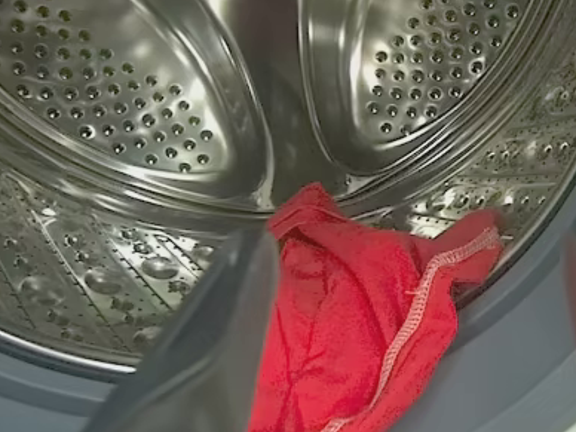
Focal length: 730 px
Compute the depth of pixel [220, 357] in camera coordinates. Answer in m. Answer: 0.087 m
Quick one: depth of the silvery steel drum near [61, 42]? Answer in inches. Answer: 22.8 in
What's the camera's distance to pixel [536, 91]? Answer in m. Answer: 0.544 m
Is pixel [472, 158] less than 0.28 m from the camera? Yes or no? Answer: No
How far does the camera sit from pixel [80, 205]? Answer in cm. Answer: 60.9 cm
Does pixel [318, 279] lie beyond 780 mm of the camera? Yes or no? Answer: No
